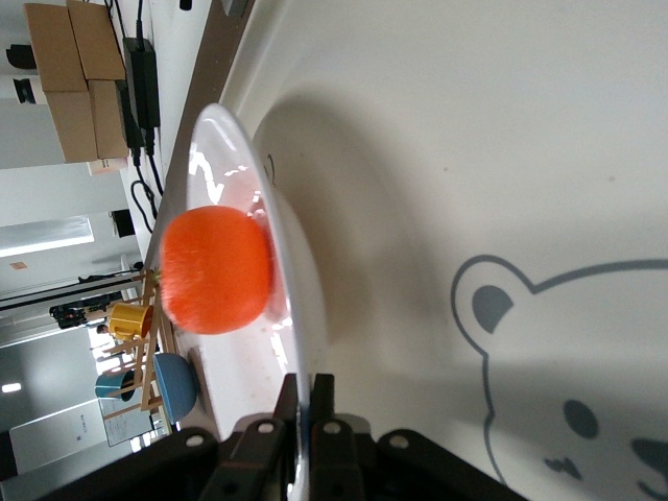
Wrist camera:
The camera sees the surface at (616,153) at a depth of 93 millimetres.
distance from the surface at (499,94) to the surface at (616,153) is roughly 36 millimetres
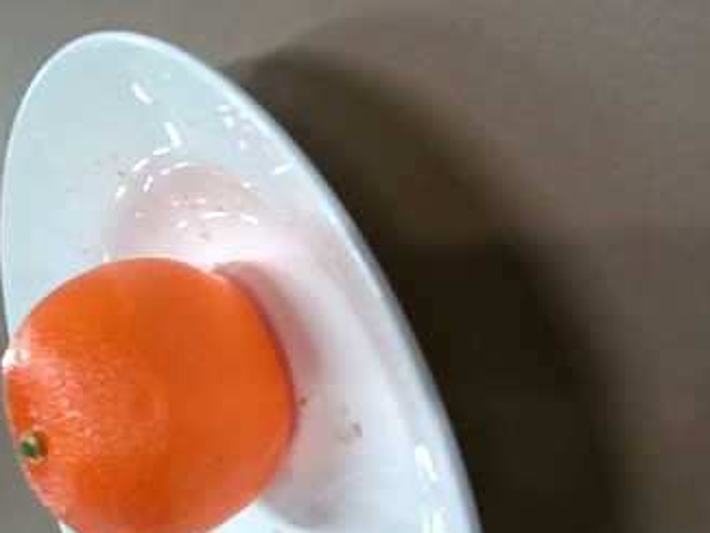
The camera sees the surface at (617,123) at a depth of 145 millimetres.
distance from the surface at (571,300) to the surface at (490,182) is roughly 30 millimetres
